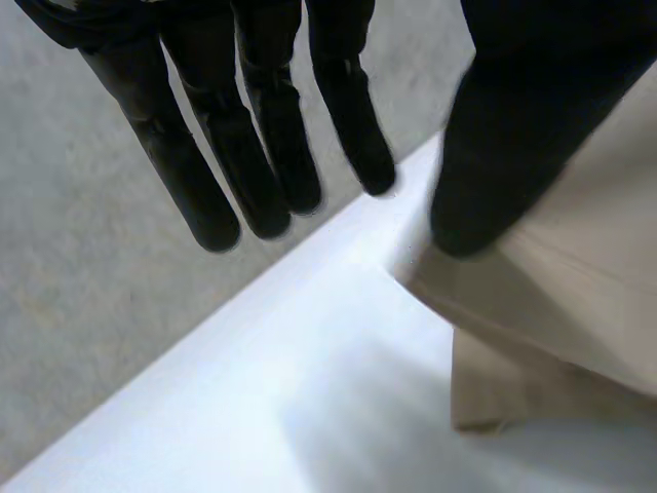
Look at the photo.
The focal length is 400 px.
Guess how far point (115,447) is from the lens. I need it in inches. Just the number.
17.6
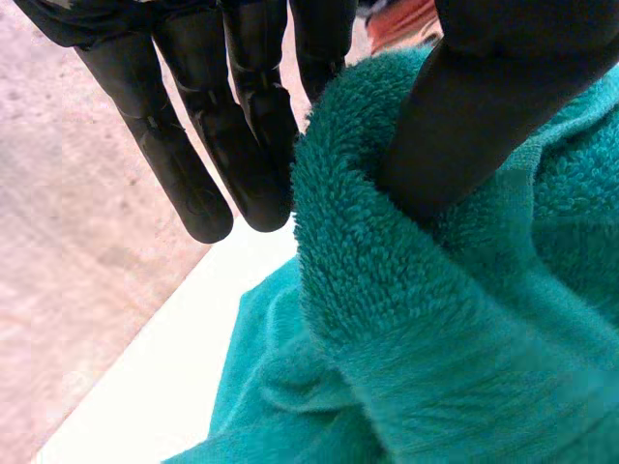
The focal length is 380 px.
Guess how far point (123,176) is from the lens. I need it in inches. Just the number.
23.6
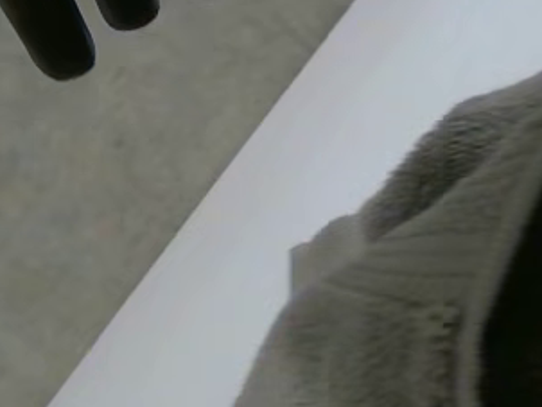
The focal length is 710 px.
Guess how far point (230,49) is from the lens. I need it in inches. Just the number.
28.3
